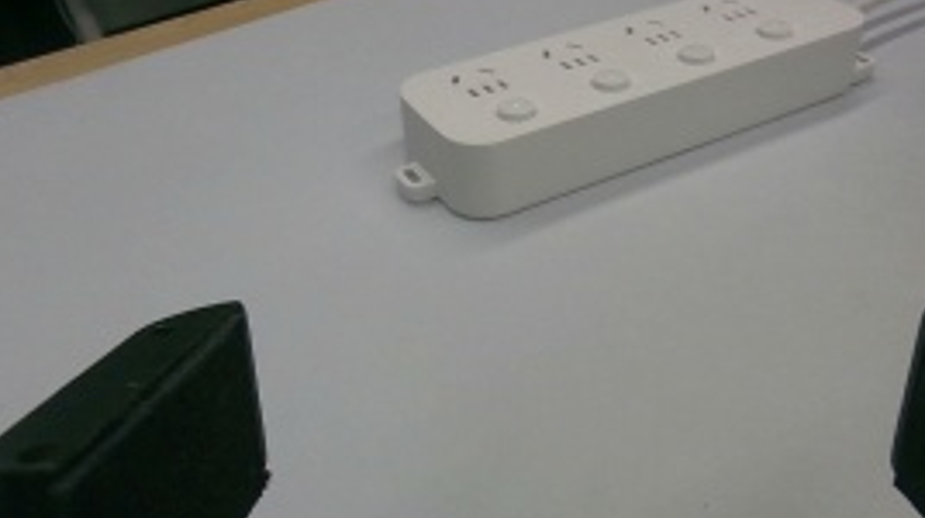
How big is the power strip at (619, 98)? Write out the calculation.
Actual size ~ 19.9 cm
Edge pixels: (411, 158), (856, 32)
Size in the image = sqrt((856 - 411)**2 + (158 - 32)**2) = 462 px
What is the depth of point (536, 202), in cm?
28.7
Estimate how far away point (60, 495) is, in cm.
6.3
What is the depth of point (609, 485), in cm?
19.9
